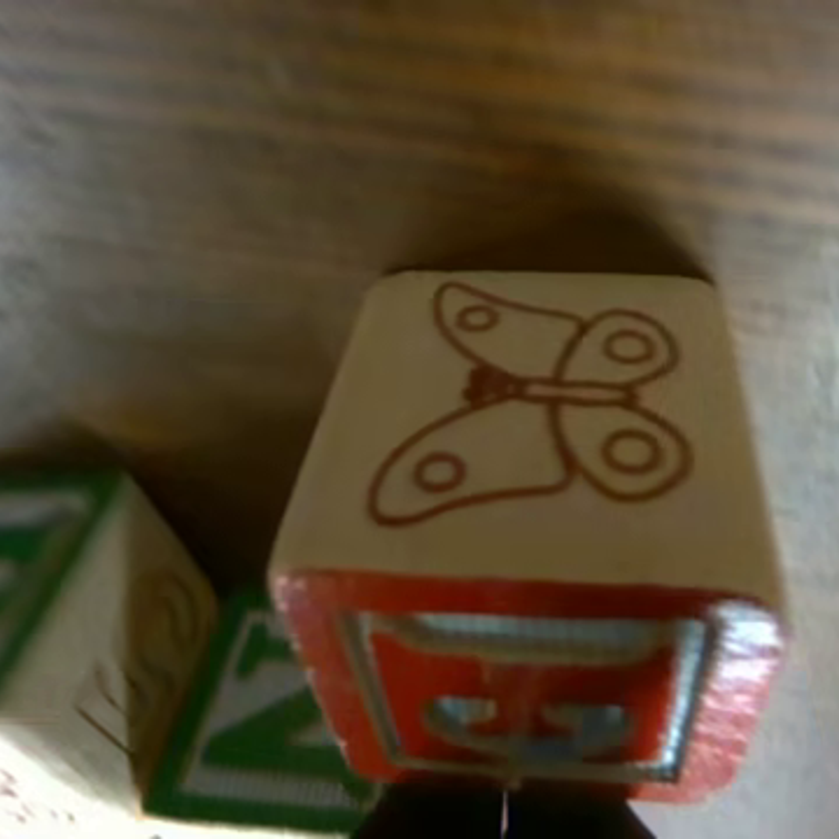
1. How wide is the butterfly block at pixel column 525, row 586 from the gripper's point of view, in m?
0.030
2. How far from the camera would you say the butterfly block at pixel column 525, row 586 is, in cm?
4.4
